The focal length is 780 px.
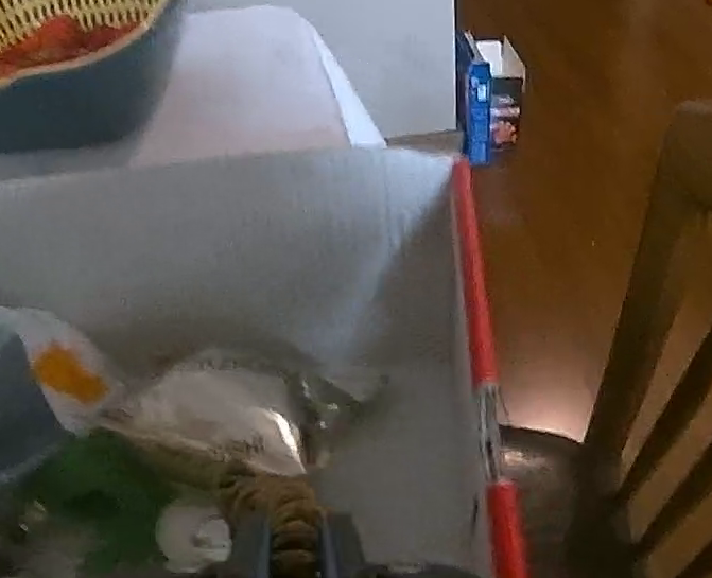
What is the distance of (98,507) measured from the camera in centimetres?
26.9

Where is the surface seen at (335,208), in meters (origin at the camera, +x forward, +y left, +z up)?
(0.269, 0.007, 0.028)

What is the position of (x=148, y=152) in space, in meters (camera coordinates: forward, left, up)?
(0.452, 0.122, 0.082)

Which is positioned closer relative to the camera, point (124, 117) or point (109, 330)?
point (109, 330)

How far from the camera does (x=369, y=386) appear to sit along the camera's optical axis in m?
0.309

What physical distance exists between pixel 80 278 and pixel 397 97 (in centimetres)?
123.0

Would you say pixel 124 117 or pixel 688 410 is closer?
pixel 124 117

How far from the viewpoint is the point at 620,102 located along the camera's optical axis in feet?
5.648

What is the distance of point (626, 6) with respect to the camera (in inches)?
80.27

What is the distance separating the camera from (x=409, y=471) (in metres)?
0.286

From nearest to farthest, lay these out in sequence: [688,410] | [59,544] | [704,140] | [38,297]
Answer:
[59,544]
[38,297]
[704,140]
[688,410]

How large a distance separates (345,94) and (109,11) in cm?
17.9

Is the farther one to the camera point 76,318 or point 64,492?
point 76,318

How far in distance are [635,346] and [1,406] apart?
17.38 inches

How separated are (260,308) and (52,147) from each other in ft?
0.752

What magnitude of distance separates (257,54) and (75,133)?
0.474ft

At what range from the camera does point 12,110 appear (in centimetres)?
40.5

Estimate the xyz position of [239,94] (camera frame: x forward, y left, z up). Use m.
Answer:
(0.485, 0.072, 0.123)

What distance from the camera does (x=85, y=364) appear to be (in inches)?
11.41

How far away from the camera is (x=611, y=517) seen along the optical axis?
623mm

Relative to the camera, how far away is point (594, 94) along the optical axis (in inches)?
68.40

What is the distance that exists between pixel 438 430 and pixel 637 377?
330 mm

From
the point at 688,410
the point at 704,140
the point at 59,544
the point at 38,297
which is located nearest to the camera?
the point at 59,544
